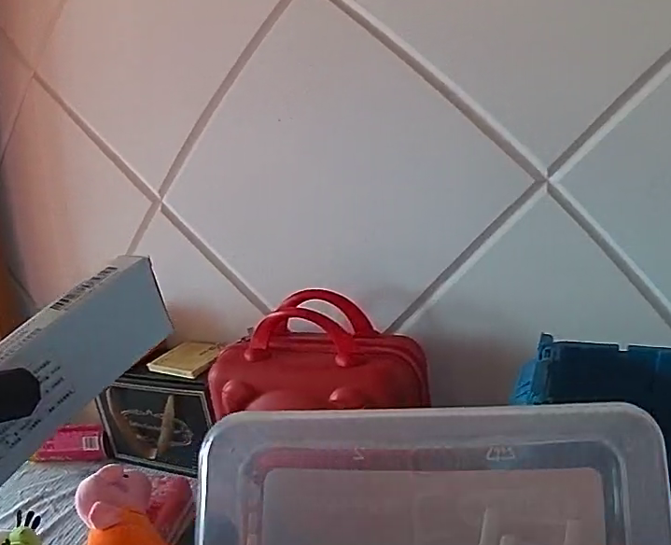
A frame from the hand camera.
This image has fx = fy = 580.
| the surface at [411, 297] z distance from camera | 797 millimeters |
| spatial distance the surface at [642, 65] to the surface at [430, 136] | 284 millimeters |
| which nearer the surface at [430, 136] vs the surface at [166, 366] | the surface at [430, 136] |
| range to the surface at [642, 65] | 592 millimeters |
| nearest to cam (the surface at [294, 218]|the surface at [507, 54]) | the surface at [507, 54] |
